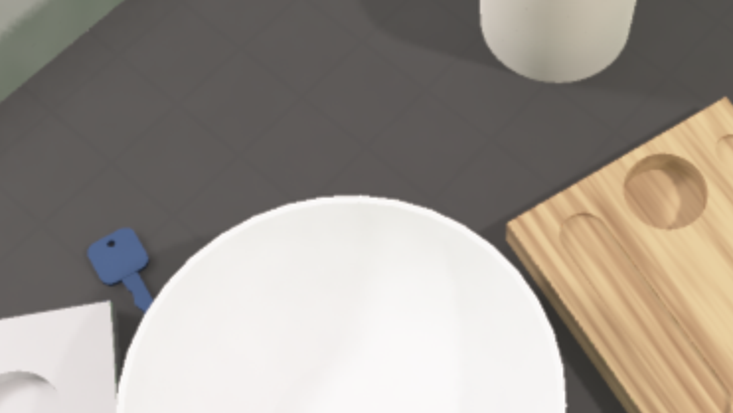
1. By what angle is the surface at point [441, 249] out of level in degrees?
67°.
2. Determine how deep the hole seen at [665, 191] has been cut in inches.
0.7 in.
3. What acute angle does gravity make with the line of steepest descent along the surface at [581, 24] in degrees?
1°.
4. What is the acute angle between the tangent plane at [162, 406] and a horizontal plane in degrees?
58°.
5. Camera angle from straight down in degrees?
26°.
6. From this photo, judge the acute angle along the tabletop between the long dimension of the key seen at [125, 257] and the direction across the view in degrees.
60°.
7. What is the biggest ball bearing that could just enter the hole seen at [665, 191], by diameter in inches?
1.7 in.
